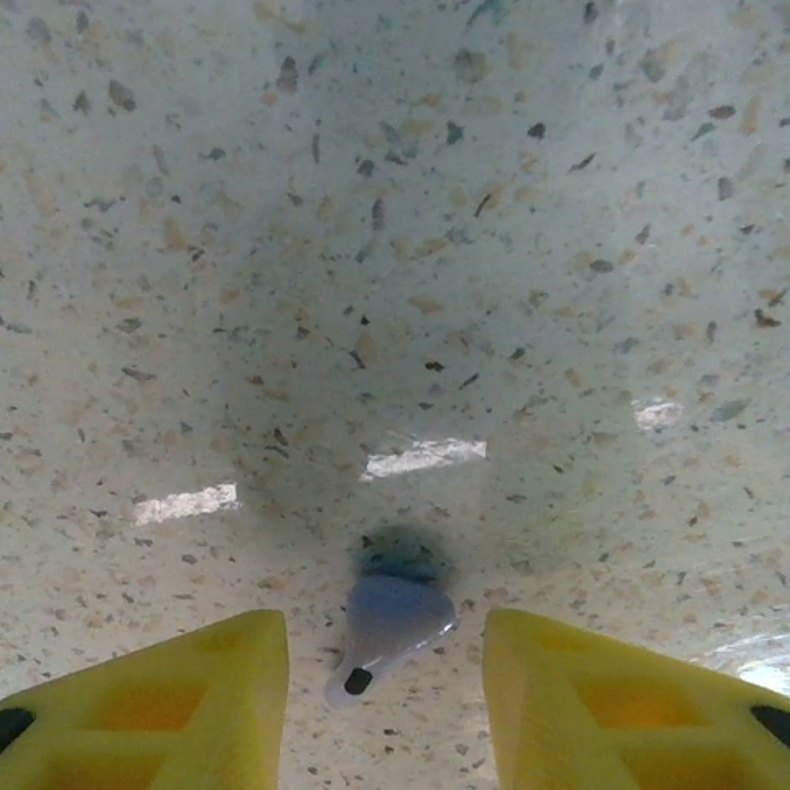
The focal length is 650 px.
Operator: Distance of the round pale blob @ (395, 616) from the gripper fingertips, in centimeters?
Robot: 0.4 cm
